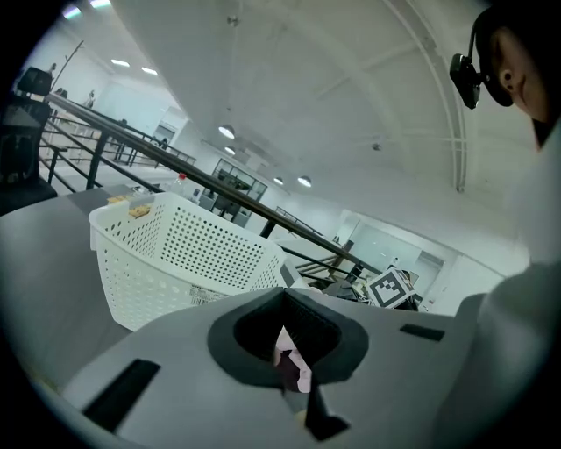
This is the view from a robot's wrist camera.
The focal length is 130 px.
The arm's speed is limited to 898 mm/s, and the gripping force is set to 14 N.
From this vantage point, how far off is the basket at (x=175, y=254), in m?
I'd say 0.31 meters.

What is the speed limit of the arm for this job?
The arm's speed is limited to 898 mm/s.

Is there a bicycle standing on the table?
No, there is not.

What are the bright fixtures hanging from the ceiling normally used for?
They are normally used to illuminate the room.

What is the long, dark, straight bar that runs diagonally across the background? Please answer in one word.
Railing

